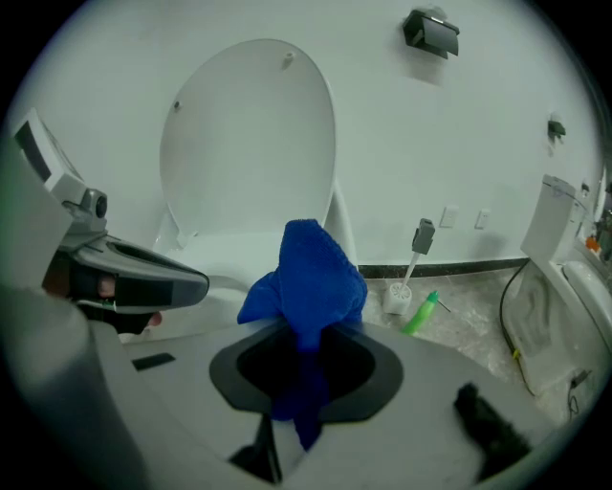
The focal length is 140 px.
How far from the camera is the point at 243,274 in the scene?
185 mm

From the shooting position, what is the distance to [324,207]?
0.677 feet

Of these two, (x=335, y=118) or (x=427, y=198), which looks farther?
(x=427, y=198)

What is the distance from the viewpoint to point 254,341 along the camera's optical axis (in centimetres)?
6.1

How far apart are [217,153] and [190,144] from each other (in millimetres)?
77

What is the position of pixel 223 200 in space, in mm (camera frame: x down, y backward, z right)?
(-80, -241, -156)

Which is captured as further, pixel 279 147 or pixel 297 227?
pixel 279 147

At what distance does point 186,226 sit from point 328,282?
0.332m

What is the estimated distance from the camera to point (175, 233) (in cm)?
26.6

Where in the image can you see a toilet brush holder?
(396, 297)

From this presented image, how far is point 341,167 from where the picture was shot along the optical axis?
1.513 feet

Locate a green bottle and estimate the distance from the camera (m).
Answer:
[422,314], 0.359 m

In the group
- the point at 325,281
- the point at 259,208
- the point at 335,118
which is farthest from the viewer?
the point at 259,208

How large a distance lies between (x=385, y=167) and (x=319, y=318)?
537 mm

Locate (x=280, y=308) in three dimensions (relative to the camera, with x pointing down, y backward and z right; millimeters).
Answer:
(47, -98, -19)

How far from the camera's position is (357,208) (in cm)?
53.0

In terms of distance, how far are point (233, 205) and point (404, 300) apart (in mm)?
633

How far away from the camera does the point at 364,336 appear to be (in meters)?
0.065

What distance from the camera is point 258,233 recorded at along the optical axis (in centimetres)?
23.9
